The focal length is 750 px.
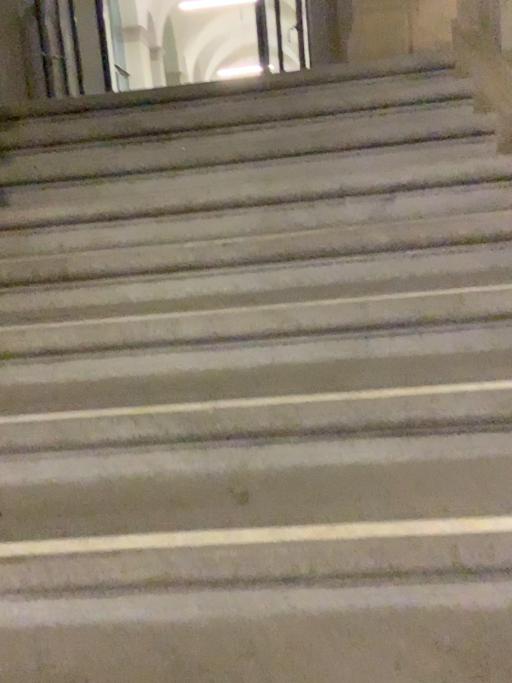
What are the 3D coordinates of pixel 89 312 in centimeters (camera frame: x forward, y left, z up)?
(200, 45, 8)

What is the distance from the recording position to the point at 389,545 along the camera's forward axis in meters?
1.30

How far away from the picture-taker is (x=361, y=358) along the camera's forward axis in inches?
69.6

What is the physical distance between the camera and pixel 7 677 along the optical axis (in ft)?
3.99

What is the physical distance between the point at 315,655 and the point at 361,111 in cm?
216

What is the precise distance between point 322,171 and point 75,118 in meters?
1.30

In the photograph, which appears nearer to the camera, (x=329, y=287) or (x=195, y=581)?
(x=195, y=581)

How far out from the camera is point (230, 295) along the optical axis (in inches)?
78.8

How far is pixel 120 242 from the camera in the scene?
2.25m

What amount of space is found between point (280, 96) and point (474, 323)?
5.17 ft

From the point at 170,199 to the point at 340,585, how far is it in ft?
4.92

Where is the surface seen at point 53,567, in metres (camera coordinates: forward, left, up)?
(1.35, 0.37, -0.41)

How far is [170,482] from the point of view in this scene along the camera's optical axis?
5.09 ft

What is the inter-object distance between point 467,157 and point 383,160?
0.89ft

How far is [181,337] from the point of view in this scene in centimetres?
187

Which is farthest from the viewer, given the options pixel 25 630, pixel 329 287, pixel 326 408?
pixel 329 287

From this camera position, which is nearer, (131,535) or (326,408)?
(131,535)

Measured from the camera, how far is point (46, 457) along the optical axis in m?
1.64

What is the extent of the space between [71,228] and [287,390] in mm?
1060

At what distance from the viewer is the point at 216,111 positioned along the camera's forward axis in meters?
3.01

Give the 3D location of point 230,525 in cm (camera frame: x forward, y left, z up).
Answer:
(137, 5, -34)

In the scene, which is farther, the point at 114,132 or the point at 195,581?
the point at 114,132

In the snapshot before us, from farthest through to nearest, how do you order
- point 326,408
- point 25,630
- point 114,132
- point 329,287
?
1. point 114,132
2. point 329,287
3. point 326,408
4. point 25,630
